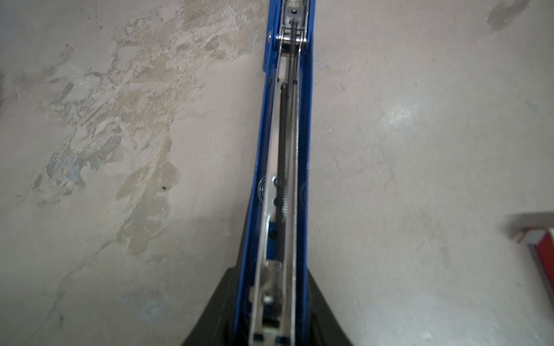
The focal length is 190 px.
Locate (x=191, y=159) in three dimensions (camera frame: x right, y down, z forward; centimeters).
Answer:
(-5.1, -0.5, 13.4)

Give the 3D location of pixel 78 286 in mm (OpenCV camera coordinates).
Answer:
(-119, 71, 123)

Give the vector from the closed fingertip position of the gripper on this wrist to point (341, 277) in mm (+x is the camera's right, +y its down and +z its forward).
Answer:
(40, 2, 6)

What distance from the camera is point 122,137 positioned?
15.0 cm

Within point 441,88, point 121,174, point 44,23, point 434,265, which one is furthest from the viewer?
point 44,23

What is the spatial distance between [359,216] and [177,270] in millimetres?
109

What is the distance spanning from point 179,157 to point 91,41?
0.531 feet

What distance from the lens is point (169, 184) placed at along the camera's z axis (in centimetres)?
13.2

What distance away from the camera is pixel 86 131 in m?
0.158

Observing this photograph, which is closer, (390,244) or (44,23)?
(390,244)

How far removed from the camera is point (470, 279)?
0.091 m

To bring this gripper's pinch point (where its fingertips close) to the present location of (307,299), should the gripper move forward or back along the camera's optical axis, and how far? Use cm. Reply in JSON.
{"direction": "back", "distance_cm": 2.8}

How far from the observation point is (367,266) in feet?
0.326

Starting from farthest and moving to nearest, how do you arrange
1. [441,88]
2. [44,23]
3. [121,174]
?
[44,23]
[121,174]
[441,88]

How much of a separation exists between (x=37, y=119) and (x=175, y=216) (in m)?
0.168

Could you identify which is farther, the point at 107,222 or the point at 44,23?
the point at 44,23

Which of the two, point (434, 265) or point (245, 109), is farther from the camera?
point (245, 109)

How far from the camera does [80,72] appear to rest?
179 mm

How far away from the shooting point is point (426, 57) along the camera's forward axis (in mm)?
125

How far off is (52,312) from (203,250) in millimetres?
104

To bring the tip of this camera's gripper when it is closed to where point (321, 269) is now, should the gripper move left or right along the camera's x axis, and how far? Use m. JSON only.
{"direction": "right", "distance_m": 0.031}

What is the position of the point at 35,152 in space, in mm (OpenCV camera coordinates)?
(-192, -11, 161)

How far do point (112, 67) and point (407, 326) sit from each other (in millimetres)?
267

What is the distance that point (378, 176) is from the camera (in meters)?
0.110

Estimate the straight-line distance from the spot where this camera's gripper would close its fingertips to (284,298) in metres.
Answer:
0.031

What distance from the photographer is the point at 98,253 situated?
5.00 inches

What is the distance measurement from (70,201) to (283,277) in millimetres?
167
